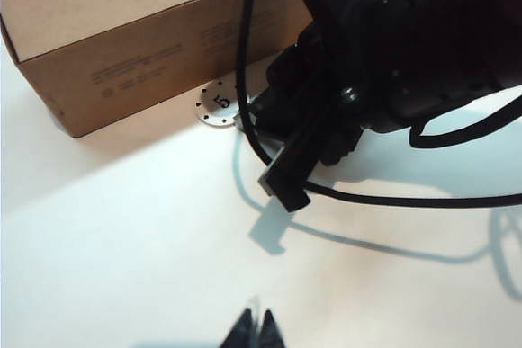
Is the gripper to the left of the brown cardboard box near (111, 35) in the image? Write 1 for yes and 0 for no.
0
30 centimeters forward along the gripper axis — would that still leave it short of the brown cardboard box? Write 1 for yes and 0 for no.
0
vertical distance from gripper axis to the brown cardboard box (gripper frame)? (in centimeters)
up 3.2
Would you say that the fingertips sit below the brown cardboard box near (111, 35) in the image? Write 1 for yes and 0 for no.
1
